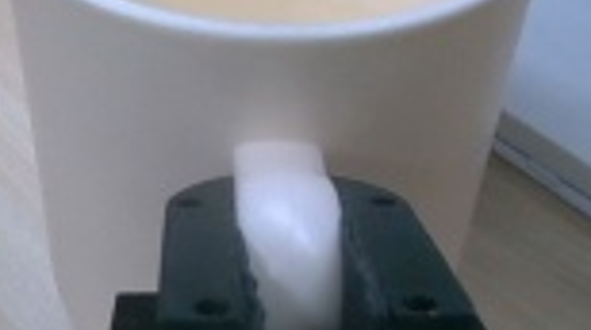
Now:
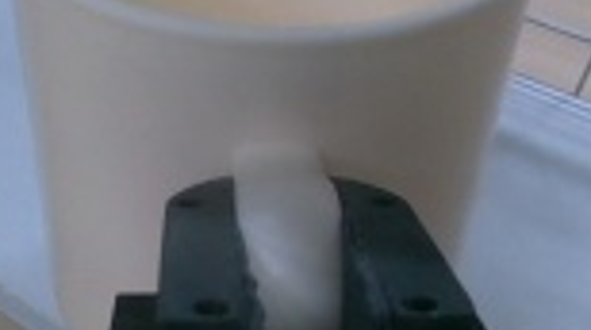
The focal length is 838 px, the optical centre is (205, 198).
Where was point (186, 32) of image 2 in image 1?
moved
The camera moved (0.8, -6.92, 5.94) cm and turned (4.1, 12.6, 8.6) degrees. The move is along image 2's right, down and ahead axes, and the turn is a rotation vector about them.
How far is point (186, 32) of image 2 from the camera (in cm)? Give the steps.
Match in image 1: it moved, so can't triangulate
Depth ≈ 8.9 cm
